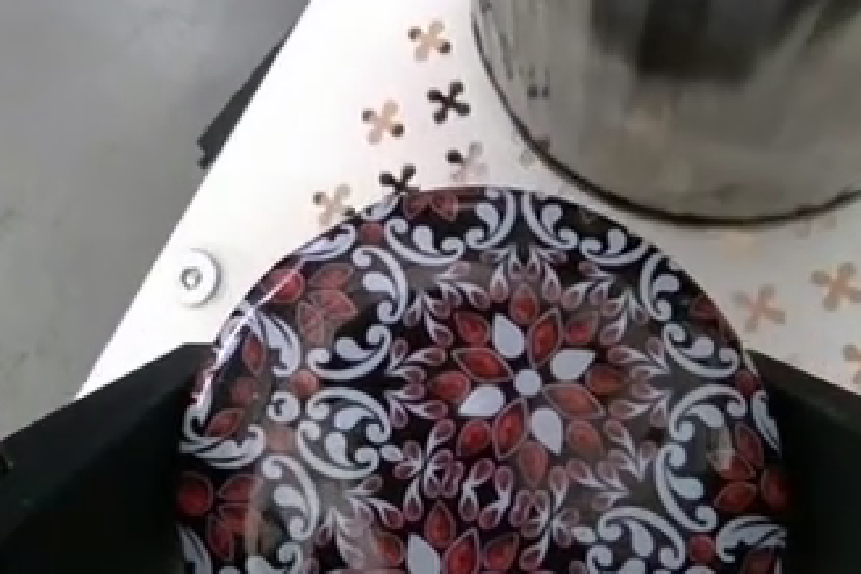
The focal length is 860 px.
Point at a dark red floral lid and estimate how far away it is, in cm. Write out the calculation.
Pixel: (485, 488)
Endpoints: (182, 443), (778, 443)
Span in pixels = 778 − 182 = 596 px
True span ≈ 6.1 cm
Depth = focal length × true span / span in pixels = 860 × 6.1 / 596 = 8.8 cm
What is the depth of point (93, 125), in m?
1.347
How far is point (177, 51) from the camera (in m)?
1.338
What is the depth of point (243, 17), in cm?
132.3
